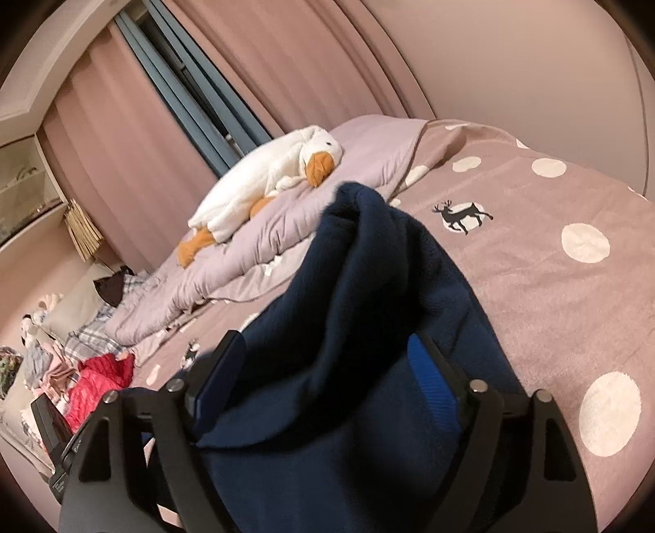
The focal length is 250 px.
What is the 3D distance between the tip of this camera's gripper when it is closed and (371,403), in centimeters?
9.3

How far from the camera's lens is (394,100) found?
108.2cm

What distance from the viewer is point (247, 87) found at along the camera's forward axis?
3.160ft

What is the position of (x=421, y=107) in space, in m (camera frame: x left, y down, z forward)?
(-0.500, -0.864, 1.094)

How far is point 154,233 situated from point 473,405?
1700mm

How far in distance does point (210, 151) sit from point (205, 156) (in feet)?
0.138

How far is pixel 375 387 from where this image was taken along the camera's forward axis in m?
0.185

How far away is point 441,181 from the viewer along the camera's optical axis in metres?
0.404

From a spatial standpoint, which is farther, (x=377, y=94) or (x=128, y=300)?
(x=377, y=94)

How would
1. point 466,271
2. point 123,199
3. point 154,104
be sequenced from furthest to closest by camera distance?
1. point 123,199
2. point 154,104
3. point 466,271

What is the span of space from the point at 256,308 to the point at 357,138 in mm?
672

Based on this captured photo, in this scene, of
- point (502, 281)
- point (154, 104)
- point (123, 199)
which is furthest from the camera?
point (123, 199)

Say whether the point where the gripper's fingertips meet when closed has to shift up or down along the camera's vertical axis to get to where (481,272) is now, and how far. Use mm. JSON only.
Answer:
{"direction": "up", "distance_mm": 32}

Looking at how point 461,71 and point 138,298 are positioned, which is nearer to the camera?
point 461,71

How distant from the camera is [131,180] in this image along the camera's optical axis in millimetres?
1101

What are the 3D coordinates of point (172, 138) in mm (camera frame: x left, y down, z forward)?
(847, -703, 1043)

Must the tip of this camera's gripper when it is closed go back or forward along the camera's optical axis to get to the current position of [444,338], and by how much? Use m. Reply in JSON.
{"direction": "forward", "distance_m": 0.029}

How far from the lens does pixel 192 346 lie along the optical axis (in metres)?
0.488

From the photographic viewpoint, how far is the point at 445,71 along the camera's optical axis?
2.579ft

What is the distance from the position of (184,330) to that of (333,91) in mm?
1213

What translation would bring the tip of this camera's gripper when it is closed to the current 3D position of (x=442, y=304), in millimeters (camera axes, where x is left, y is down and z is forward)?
(-81, -10, 38)

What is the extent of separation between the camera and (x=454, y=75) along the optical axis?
75.9cm

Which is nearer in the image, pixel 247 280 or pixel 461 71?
pixel 247 280

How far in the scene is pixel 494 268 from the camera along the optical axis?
0.730 ft

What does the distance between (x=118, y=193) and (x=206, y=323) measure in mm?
1330

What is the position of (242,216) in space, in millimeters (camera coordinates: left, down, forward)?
(259, -154, 720)

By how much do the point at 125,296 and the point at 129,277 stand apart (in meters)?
0.186
